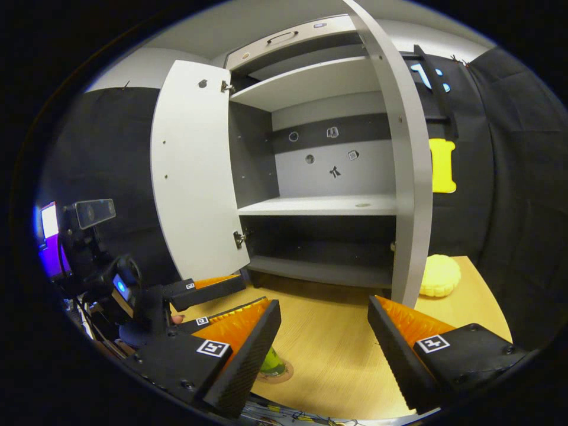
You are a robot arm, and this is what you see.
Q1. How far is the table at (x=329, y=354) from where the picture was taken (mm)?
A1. 313 mm

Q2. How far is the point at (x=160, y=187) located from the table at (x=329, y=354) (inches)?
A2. 23.2 in

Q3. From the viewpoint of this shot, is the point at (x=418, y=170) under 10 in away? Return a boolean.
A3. true

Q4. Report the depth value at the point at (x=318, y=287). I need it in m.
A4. 0.604 m

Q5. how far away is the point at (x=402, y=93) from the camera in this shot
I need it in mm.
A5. 95 mm

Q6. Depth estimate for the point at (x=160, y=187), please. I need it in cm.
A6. 37.5 cm

